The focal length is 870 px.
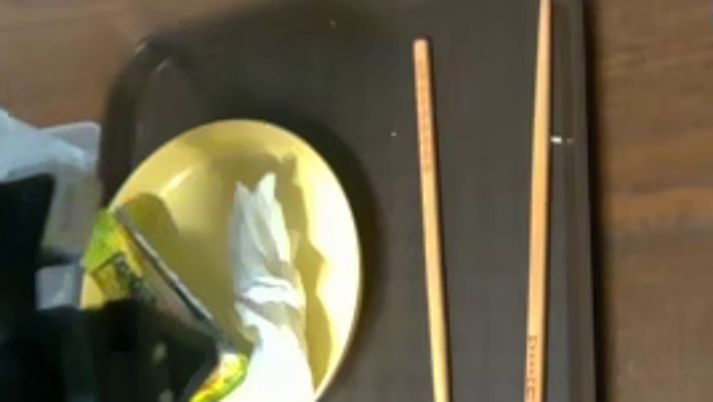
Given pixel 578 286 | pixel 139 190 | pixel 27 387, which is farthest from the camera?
pixel 139 190

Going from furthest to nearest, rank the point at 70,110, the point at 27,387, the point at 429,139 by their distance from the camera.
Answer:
the point at 70,110
the point at 429,139
the point at 27,387

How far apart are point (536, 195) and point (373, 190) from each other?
8.7cm

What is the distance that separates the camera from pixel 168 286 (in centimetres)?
47.9

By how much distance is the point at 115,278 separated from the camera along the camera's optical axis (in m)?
0.495

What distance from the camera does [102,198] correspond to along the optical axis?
527mm

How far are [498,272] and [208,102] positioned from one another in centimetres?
21.2

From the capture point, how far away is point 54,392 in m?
0.340

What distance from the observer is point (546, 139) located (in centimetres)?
40.3

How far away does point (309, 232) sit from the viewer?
1.478ft

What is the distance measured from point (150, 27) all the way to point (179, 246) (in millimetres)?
157

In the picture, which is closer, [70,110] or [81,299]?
[81,299]

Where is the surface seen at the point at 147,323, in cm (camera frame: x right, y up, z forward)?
(-9.1, -5.3, 37.2)

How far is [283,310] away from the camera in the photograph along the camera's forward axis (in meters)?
0.426

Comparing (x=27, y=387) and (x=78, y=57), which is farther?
(x=78, y=57)

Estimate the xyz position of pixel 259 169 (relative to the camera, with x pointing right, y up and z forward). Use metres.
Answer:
(-0.053, 0.017, 0.473)

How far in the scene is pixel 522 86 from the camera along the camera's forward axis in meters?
0.418

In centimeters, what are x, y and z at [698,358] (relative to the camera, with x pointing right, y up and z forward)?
(14.0, -6.4, 35.1)

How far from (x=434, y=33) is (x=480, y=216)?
0.103 meters

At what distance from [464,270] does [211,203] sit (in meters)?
0.158

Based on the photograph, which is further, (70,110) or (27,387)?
(70,110)

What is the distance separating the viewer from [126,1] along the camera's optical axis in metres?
0.578

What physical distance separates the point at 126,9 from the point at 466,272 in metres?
0.309
